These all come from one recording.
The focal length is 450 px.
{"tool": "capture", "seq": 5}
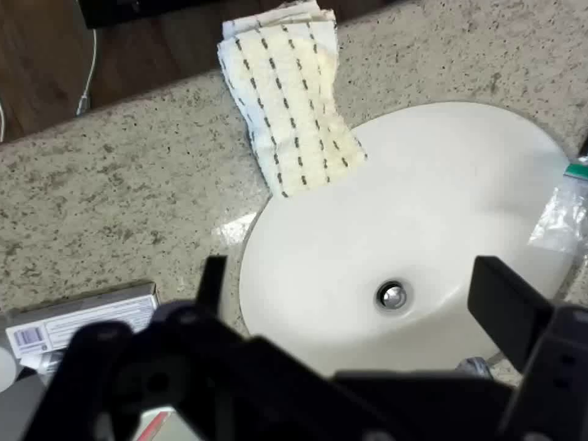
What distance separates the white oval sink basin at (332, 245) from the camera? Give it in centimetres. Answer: 49.9
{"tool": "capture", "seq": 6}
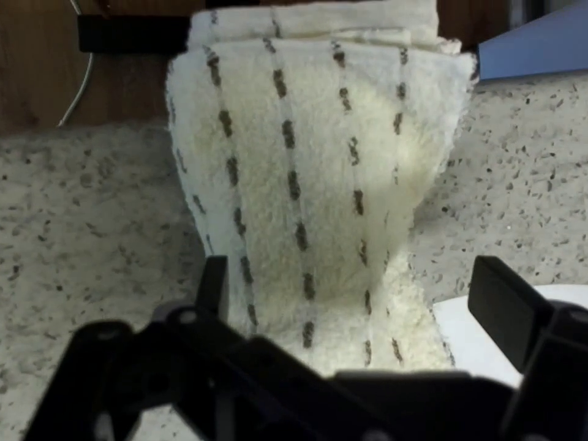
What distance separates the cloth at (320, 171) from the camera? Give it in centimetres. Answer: 14.8
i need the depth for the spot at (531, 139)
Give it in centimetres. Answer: 21.4
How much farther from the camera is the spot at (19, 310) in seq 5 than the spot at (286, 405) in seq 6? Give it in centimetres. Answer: 36.5
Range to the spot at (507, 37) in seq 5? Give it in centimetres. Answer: 47.2
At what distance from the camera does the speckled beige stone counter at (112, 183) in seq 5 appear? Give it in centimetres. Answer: 42.9
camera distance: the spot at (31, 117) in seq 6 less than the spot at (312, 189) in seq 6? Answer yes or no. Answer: No
